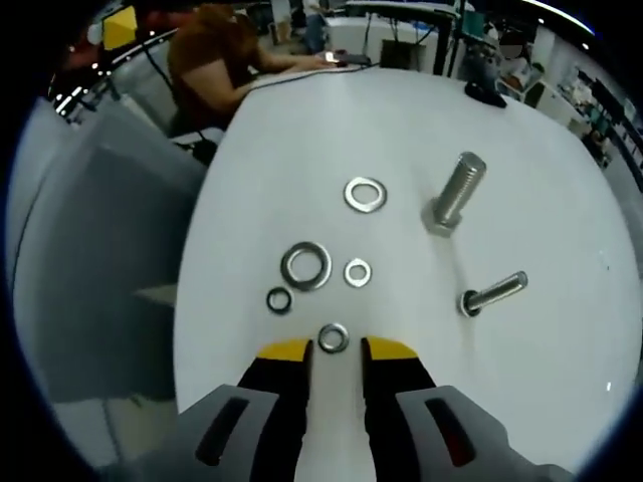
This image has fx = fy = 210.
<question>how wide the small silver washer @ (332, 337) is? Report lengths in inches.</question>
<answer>0.8 inches</answer>
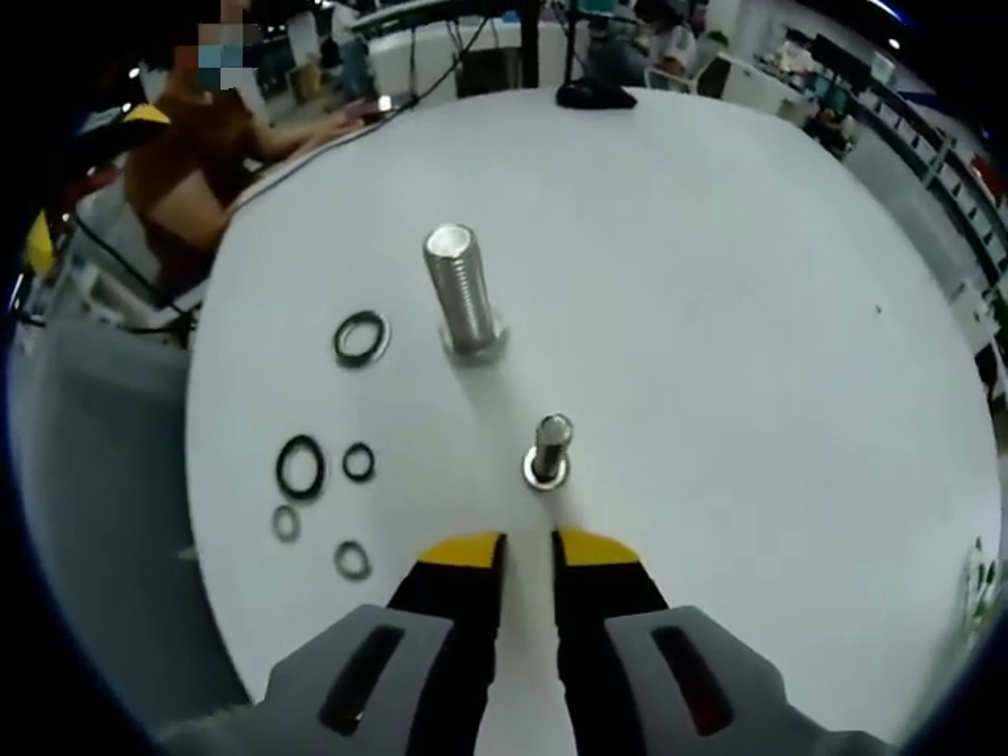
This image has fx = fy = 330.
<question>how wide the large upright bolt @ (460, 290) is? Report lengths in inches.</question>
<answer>0.7 inches</answer>
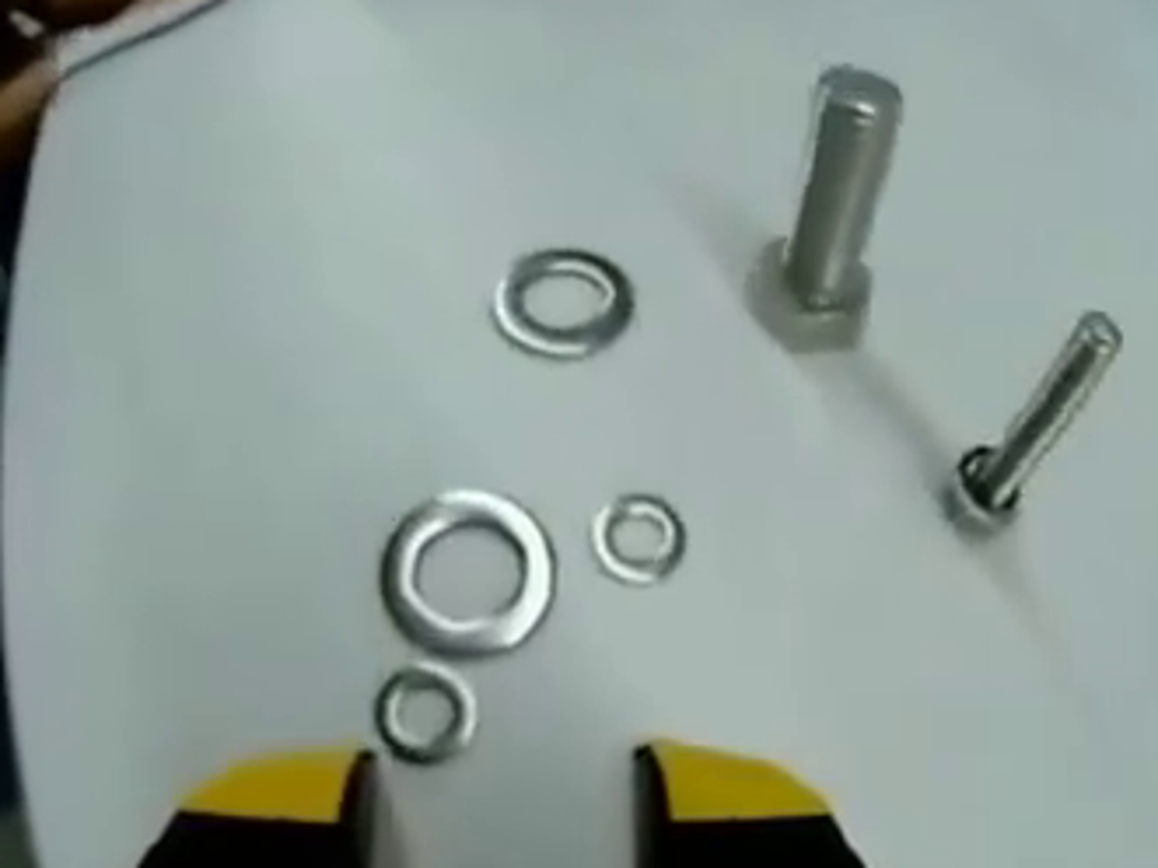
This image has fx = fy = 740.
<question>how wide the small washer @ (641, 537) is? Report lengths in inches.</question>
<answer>0.7 inches</answer>
